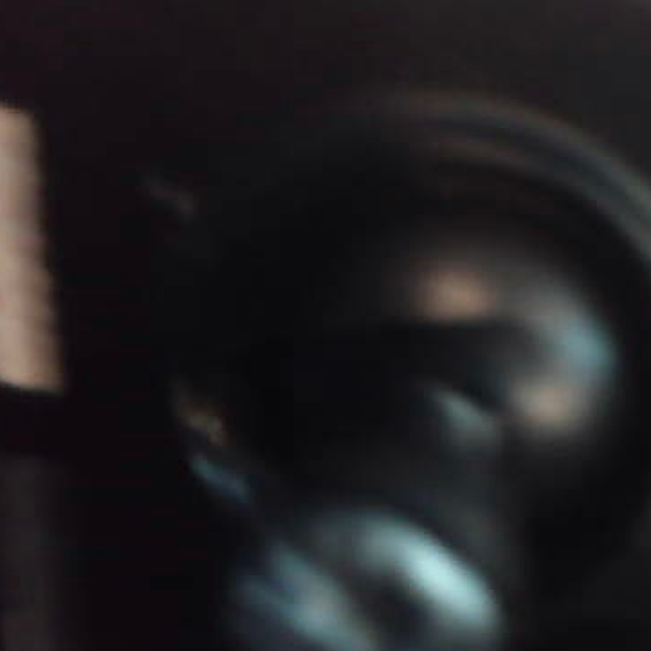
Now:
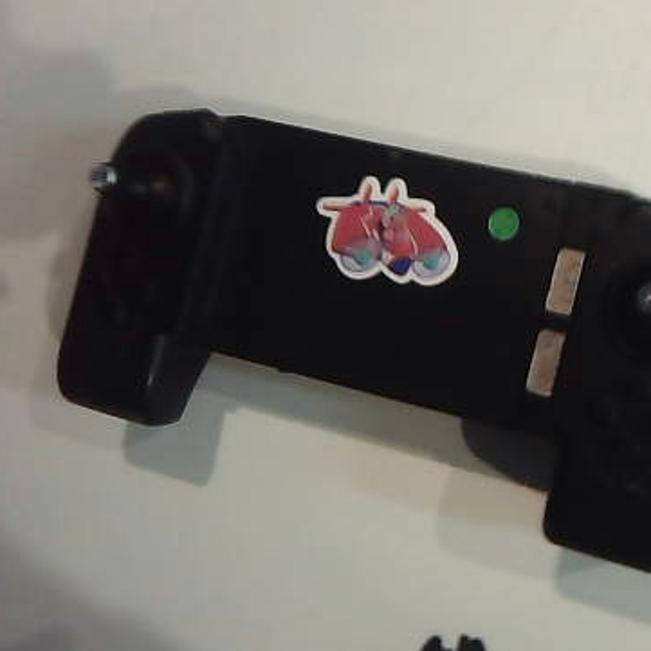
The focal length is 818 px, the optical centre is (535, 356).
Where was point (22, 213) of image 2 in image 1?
out of view
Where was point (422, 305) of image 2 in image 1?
out of view
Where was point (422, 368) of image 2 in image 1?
out of view
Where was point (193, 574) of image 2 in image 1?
out of view
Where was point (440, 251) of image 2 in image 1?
out of view
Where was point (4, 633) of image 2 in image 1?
out of view
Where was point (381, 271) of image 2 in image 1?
out of view
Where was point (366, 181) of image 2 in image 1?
out of view
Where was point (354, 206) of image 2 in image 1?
out of view
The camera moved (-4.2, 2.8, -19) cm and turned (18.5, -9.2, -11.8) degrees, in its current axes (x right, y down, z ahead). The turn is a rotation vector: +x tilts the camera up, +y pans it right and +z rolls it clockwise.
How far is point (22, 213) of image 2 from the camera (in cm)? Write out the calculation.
In image 1: out of view, so can't triangulate
Depth by eye ≈ 32.7 cm
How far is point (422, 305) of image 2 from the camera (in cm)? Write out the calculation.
In image 1: out of view, so can't triangulate
Depth by eye ≈ 25.9 cm
